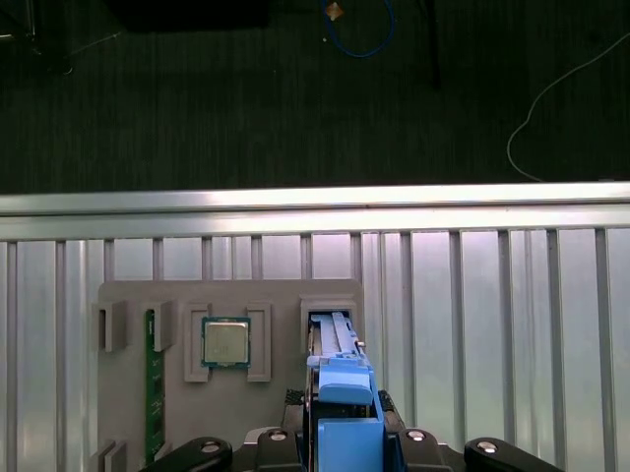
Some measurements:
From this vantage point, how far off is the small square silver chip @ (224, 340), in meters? 0.289 meters
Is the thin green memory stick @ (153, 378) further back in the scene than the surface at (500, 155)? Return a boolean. false
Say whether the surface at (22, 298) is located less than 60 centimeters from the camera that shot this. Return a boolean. true
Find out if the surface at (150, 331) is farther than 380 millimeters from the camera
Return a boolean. false
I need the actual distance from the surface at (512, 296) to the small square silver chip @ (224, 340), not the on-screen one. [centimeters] 22.9 centimeters
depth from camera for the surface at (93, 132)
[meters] 1.142 meters
